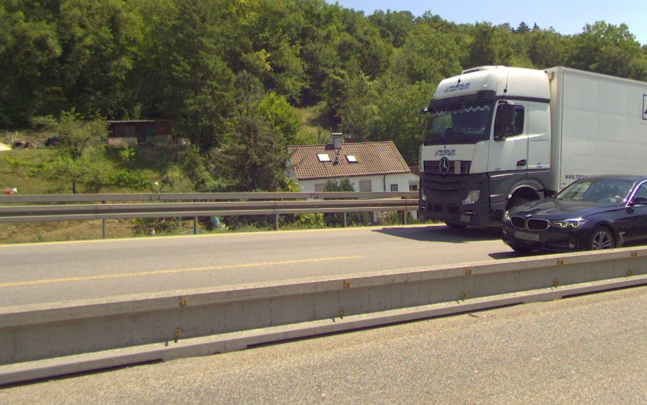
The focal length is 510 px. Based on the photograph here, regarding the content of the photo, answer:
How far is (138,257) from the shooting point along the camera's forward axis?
326 inches

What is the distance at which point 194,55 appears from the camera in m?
55.0

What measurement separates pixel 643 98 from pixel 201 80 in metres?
60.1

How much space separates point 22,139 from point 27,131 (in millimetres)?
2137

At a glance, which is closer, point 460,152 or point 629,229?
point 629,229

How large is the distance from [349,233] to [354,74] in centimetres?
6387

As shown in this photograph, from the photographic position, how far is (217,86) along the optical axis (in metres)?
57.4

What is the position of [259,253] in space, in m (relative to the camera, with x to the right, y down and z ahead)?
(-1.06, 0.82, 8.75)

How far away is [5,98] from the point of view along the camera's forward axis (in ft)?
193

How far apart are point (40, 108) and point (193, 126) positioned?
19.1m

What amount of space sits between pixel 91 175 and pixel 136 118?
11622 millimetres

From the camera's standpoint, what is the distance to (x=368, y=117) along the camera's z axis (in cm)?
6034

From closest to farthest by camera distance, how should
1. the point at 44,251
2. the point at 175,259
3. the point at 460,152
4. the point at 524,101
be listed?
1. the point at 175,259
2. the point at 44,251
3. the point at 524,101
4. the point at 460,152

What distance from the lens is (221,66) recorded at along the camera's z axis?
5685 cm

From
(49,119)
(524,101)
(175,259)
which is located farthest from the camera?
(49,119)

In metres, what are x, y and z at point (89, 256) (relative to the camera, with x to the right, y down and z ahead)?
(-3.73, 0.82, 8.43)

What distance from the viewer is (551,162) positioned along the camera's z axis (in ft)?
39.8

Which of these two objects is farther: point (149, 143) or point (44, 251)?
point (149, 143)

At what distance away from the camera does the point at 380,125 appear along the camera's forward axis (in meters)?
61.0

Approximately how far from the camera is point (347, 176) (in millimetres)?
38445

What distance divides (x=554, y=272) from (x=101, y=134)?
59280 mm

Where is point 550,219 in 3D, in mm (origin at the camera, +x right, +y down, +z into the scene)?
(4235, 300, 9346)

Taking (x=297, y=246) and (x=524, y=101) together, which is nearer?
(x=297, y=246)
